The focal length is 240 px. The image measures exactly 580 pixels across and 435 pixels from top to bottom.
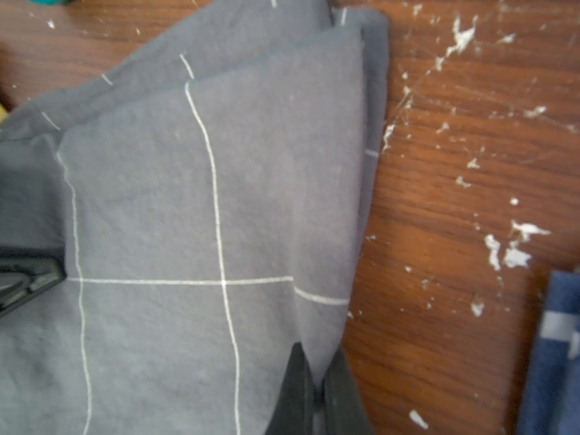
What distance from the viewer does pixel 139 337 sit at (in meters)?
0.117

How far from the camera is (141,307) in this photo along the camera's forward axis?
0.383ft

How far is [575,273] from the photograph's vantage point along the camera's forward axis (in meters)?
0.075

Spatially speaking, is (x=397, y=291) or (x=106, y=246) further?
(x=106, y=246)

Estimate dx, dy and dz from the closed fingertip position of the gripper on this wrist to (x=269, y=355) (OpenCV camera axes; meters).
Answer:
(-0.013, 0.005, 0.010)

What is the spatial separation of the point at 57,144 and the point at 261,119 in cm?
13.6

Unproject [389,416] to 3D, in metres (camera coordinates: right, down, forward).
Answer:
(0.040, 0.075, 0.097)

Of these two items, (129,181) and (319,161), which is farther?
(129,181)

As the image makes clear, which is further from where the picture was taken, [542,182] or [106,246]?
[106,246]

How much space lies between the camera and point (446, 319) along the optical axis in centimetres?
8.9

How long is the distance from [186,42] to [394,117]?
0.330 ft

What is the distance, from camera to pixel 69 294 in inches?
5.27

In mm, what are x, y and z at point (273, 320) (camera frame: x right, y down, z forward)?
(-7, 41, 104)

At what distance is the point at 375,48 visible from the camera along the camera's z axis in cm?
9.1

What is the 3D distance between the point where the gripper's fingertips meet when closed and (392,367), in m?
0.037

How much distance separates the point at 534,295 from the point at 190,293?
0.427 ft

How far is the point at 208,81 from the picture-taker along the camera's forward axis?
105 mm

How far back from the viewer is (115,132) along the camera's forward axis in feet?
0.408

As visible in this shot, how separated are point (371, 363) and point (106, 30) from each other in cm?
21.7

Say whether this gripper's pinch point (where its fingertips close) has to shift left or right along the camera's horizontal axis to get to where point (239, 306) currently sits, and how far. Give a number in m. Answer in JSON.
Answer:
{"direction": "left", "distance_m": 0.026}

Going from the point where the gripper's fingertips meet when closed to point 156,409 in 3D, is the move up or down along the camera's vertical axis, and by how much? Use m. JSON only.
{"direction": "down", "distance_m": 0.031}

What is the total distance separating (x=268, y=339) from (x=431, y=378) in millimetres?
66

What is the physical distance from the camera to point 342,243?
3.64 inches

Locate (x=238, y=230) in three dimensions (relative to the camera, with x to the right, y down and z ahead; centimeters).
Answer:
(-2.1, 0.5, 10.2)

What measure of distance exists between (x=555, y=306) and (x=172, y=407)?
150 mm
